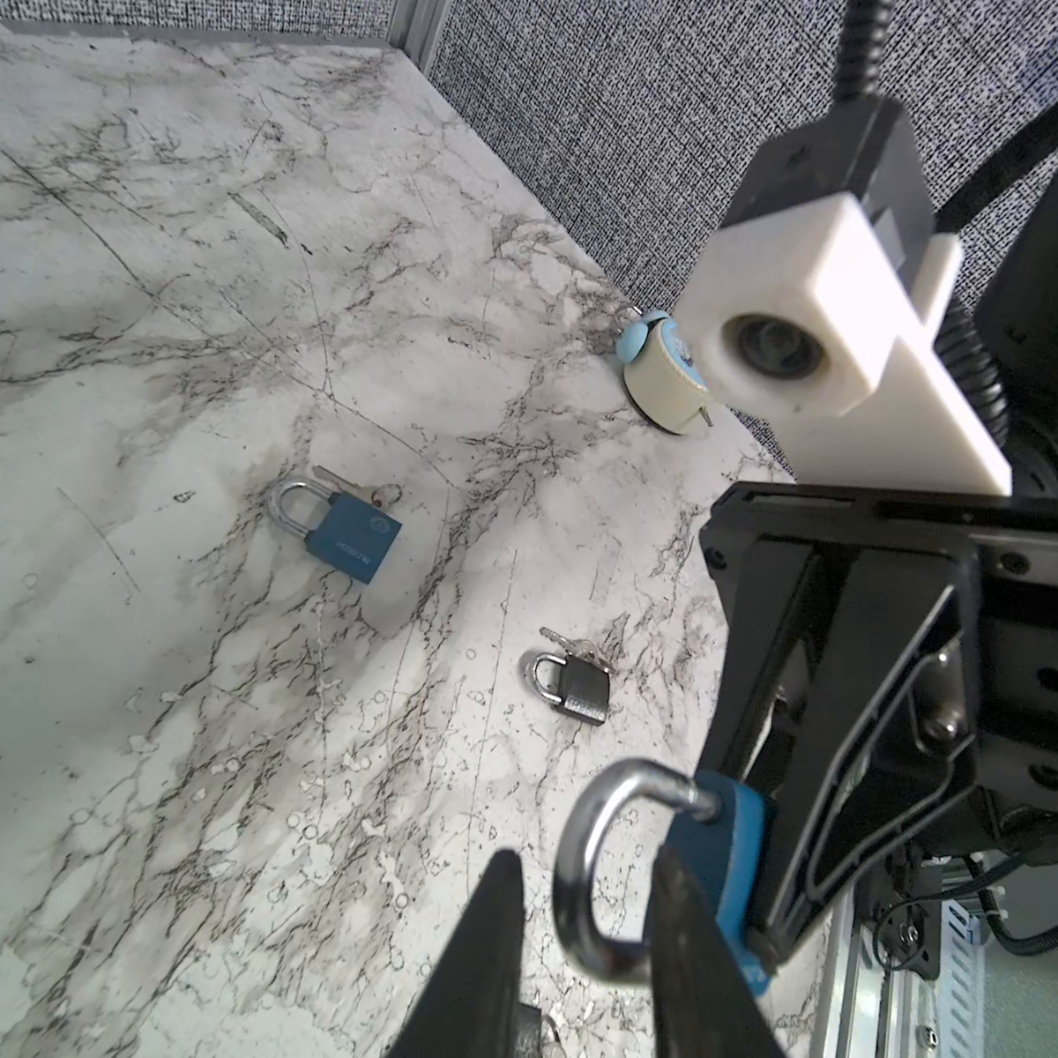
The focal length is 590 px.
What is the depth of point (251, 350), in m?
0.335
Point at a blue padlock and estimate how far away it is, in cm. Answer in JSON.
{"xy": [355, 534], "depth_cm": 30.1}
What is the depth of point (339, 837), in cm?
24.8
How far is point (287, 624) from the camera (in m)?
0.277
